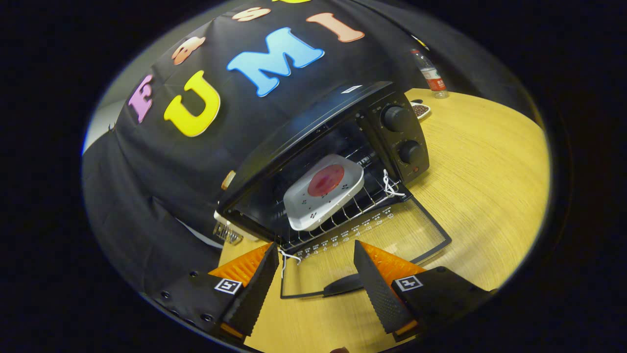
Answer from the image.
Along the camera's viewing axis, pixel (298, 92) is 0.535 m out.
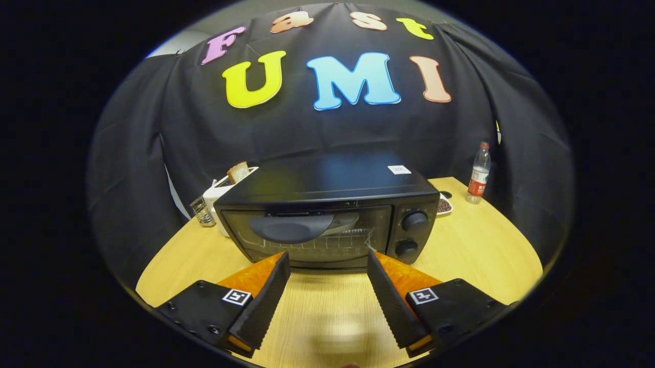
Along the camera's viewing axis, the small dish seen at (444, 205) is 0.380 m out.
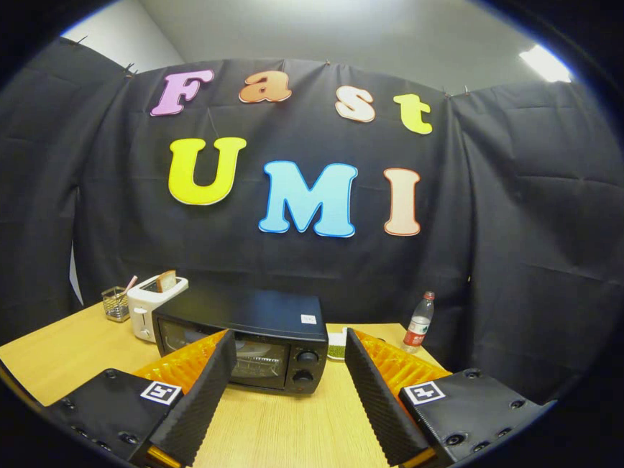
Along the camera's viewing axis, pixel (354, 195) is 0.901 m out.
